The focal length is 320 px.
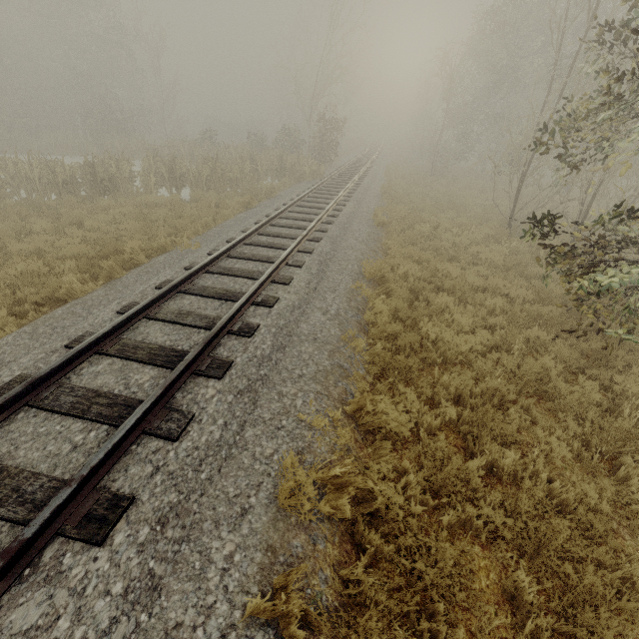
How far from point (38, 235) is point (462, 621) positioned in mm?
13433

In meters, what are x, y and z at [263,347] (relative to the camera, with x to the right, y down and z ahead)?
(-0.90, 0.45, 5.08)

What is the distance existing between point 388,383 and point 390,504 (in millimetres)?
2137

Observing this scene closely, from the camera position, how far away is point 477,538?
347 cm

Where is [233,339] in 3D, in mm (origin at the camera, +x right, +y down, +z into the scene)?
(-1399, 332, 5176)

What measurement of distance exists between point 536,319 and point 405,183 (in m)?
18.0

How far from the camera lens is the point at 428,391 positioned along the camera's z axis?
4898 mm

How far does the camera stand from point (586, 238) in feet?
18.1

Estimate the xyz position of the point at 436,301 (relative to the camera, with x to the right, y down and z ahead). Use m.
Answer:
(2.55, -0.40, 6.95)

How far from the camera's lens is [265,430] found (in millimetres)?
3887

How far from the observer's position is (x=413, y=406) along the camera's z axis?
4.54 meters

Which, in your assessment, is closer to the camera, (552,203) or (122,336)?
(122,336)

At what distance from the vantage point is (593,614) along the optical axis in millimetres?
2666

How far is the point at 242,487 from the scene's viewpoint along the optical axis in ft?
10.8

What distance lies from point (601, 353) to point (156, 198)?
16.0 meters

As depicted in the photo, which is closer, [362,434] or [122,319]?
[362,434]

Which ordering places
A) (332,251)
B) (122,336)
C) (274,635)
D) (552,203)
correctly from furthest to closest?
1. (552,203)
2. (332,251)
3. (122,336)
4. (274,635)

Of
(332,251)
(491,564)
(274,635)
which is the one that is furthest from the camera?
(332,251)

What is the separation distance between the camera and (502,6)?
1892 cm

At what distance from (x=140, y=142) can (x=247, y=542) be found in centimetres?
3098

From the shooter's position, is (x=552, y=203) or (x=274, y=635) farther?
(x=552, y=203)

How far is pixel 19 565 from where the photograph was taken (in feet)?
7.99
